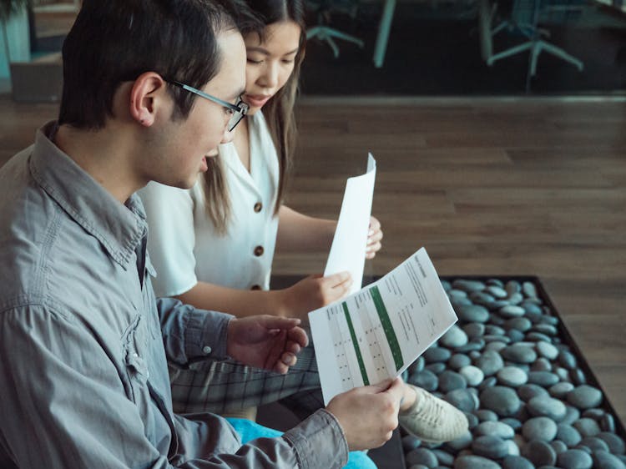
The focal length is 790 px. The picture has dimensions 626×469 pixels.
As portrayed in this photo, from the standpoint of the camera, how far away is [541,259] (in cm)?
298

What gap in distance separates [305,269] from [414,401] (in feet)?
4.19

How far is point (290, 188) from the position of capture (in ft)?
12.1

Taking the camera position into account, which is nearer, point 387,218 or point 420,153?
point 387,218

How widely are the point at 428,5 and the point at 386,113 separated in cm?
78

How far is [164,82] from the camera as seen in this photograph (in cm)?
93

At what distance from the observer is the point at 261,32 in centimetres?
148

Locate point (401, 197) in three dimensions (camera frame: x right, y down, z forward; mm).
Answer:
(407, -170, 3609)

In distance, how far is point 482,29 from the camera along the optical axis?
5.21 m

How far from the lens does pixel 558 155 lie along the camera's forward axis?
13.5ft

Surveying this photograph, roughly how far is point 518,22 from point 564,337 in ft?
10.7

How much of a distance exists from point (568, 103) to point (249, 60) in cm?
415

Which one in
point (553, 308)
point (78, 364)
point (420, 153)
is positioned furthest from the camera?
point (420, 153)

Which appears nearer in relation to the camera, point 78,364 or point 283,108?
point 78,364

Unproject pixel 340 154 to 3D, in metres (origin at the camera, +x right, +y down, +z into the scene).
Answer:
(0.15, -0.42, 4.18)

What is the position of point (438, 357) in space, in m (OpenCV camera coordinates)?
(0.38, 0.37, 2.35)

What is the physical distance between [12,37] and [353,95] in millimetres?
2272

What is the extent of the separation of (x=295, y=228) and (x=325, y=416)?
2.86 ft

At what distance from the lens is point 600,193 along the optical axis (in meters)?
3.62

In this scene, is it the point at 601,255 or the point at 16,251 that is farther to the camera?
the point at 601,255

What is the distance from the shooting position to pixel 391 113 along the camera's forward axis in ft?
16.5

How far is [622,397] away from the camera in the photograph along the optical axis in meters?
2.16

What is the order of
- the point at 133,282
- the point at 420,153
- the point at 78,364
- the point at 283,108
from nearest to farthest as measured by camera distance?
the point at 78,364
the point at 133,282
the point at 283,108
the point at 420,153
